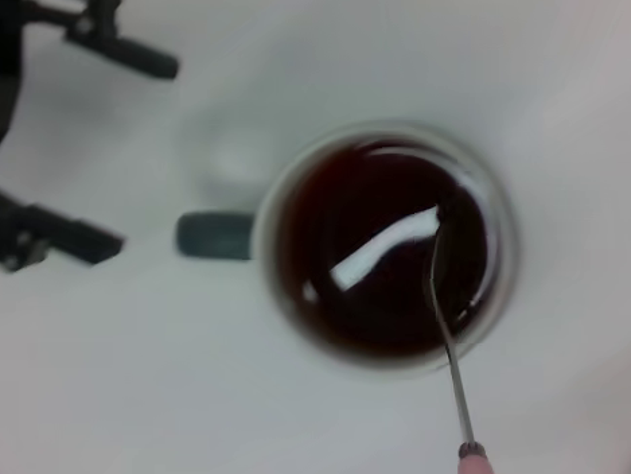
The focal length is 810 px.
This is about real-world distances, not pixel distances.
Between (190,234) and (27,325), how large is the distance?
0.339 ft

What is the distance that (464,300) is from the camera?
30.2cm

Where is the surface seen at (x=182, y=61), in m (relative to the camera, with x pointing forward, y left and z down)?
(0.343, 0.056, -0.074)

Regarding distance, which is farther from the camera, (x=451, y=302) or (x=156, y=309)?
(x=156, y=309)

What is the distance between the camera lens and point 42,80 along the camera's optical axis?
354mm

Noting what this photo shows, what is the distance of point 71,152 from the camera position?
352 mm

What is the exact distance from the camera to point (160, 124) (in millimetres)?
346

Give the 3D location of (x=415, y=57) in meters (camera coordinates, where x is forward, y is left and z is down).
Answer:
(0.329, -0.040, -0.072)

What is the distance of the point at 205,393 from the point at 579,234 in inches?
6.52

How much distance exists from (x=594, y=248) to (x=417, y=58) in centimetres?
10.1

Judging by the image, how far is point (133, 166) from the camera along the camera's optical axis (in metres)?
0.348

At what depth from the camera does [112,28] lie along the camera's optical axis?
0.244m

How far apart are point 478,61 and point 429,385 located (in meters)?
0.131

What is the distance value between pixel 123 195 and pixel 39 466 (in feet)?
0.411

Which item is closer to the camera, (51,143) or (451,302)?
(451,302)

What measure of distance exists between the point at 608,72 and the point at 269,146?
135 millimetres

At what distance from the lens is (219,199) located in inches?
13.48

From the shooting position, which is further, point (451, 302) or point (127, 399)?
point (127, 399)

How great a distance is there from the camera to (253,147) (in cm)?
34.0

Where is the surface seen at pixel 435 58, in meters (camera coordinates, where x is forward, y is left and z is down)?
(0.327, -0.048, -0.071)

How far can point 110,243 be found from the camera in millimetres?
239
